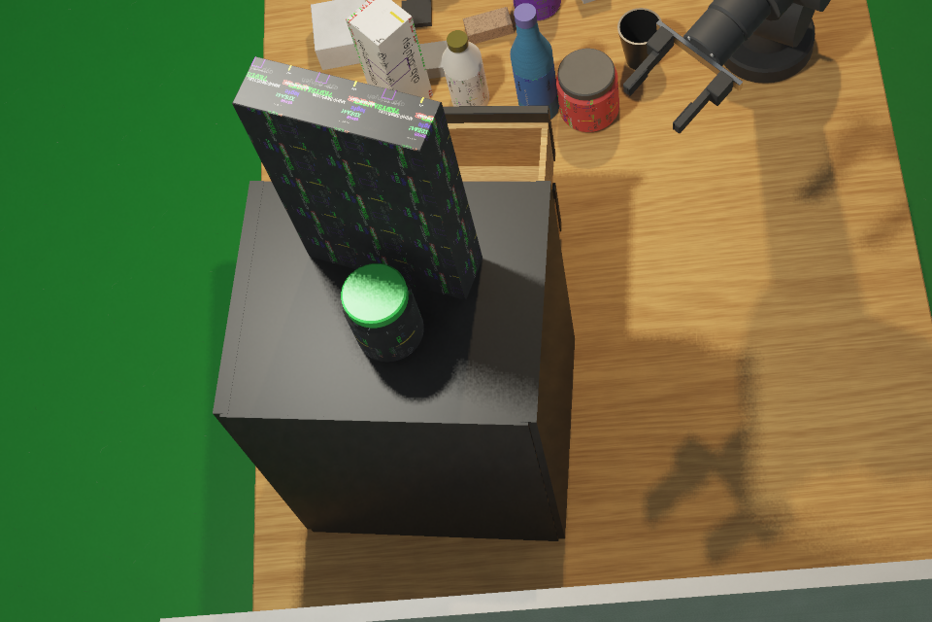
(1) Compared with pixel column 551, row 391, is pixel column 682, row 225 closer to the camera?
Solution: no
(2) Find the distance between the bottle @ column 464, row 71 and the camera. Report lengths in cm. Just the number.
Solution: 203
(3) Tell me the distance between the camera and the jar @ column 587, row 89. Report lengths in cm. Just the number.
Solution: 201
